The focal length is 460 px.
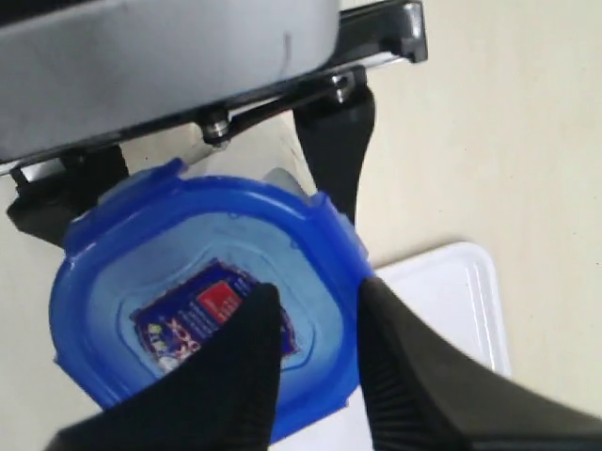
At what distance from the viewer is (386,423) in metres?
0.09

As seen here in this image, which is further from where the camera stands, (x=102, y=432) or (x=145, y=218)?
(x=145, y=218)

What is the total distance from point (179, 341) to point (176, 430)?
0.239 ft

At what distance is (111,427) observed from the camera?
0.182ft

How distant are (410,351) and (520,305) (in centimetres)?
37.4

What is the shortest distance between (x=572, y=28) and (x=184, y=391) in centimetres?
42.7

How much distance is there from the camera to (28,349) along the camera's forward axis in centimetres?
27.2

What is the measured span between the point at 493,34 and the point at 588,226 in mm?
198

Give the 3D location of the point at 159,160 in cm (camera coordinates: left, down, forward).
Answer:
(8.5, -2.8, 28.1)

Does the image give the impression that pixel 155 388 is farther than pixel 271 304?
No

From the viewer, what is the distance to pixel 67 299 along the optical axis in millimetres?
115

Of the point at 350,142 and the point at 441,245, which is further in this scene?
the point at 441,245

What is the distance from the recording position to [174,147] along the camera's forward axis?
28.3cm

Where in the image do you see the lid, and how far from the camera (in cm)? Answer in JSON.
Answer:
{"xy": [142, 272], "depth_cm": 11.7}

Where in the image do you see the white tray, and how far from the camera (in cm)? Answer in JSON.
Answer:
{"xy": [442, 311], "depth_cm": 37.5}

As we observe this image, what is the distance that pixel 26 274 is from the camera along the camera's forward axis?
26.5 cm

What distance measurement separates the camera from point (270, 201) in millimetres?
110

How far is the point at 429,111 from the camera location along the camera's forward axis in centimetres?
34.3

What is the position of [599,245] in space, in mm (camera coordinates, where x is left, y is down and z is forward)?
(-274, 36, 429)
